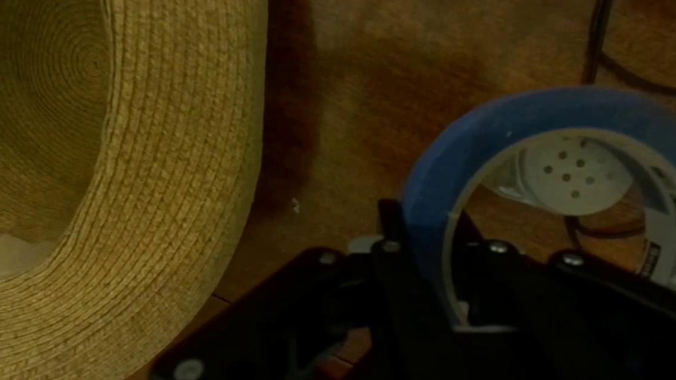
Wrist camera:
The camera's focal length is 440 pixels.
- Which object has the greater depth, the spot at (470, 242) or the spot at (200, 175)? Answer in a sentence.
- Between the spot at (470, 242) and the spot at (200, 175), the object deeper in the scene is the spot at (200, 175).
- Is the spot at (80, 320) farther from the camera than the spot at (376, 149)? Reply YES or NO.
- NO
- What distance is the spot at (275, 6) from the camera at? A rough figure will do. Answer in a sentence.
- The z-distance from the camera to the spot at (275, 6) is 27 cm.
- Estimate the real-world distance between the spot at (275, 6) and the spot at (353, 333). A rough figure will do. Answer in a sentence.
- The vector from the spot at (275, 6) to the spot at (353, 333) has a length of 22 cm.
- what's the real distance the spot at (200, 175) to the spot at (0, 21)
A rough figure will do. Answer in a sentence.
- The distance from the spot at (200, 175) to the spot at (0, 21) is 22 cm.
